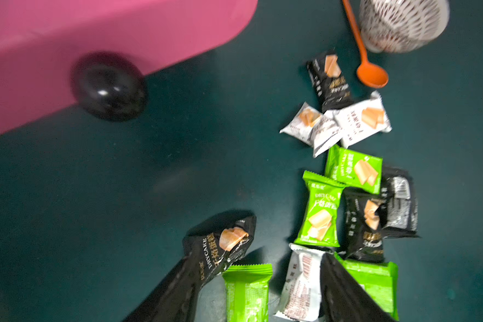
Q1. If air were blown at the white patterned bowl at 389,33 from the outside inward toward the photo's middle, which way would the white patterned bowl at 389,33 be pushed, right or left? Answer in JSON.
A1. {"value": "left"}

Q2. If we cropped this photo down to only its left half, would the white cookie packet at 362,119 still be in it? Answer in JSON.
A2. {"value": "no"}

